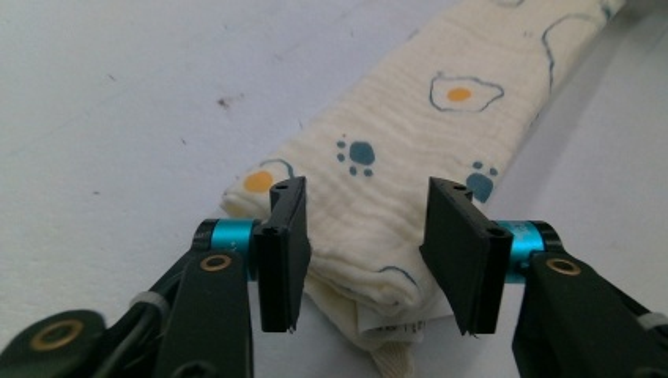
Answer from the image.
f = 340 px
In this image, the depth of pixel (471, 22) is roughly 20.0 centimetres.
